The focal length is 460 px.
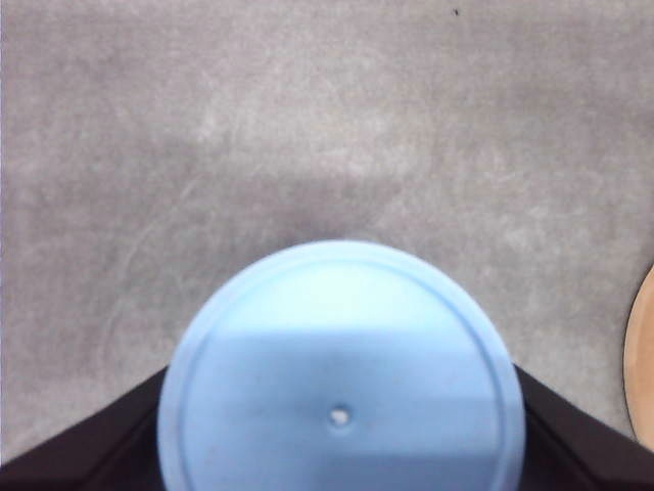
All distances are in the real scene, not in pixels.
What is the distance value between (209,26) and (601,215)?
19.7 cm

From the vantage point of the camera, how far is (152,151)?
193mm

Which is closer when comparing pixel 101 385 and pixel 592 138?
pixel 101 385

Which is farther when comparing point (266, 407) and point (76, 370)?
point (76, 370)

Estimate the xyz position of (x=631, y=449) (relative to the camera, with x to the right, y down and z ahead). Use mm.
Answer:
(48, 34, 77)

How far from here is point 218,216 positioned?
0.632ft

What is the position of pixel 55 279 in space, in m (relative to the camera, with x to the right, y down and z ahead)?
(-0.110, 0.014, 0.180)

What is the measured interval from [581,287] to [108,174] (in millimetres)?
209

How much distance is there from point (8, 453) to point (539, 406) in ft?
0.603

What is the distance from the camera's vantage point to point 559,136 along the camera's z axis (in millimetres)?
220

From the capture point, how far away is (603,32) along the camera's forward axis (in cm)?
23.2

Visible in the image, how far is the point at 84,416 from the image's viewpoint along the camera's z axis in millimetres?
175

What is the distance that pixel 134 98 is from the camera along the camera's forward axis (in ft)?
0.640

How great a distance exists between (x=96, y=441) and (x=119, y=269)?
117 millimetres

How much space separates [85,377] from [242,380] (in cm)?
13.5

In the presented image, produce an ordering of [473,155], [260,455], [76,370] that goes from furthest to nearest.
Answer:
[473,155] > [76,370] > [260,455]

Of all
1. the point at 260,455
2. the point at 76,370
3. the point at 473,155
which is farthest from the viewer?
the point at 473,155

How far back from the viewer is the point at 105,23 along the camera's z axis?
0.198m

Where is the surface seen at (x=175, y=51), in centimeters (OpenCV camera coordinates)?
(-7.1, -8.3, 20.0)

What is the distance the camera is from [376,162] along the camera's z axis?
0.206 m

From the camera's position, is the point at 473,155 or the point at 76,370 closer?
the point at 76,370

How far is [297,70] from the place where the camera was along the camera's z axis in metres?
0.207

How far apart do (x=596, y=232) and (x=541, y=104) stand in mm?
65
